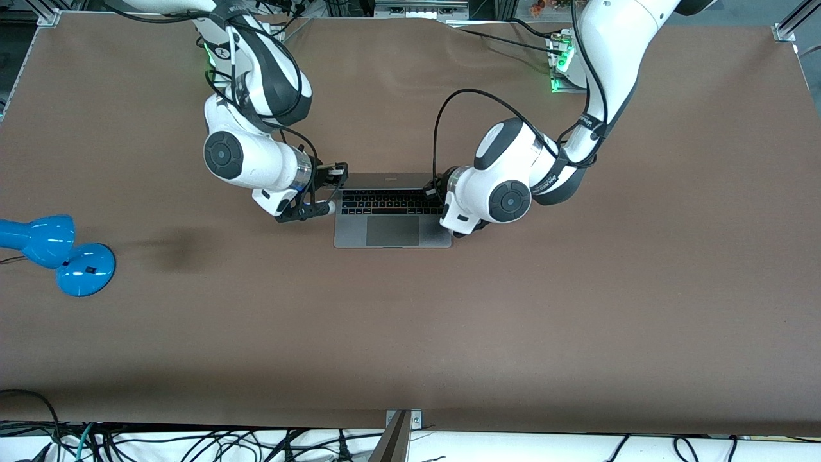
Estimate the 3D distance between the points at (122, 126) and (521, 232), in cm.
116.9
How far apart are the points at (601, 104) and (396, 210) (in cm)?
57.9
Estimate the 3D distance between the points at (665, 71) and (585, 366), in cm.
92.1
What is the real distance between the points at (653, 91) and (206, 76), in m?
1.337
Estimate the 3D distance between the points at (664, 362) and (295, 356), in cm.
88.5
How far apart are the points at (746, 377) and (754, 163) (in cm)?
58.8
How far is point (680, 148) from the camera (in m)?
1.185
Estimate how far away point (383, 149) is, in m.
1.186
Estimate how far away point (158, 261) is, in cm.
108.1
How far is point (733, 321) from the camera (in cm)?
103.3
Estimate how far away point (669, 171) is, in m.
1.161
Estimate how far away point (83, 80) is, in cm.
125.9
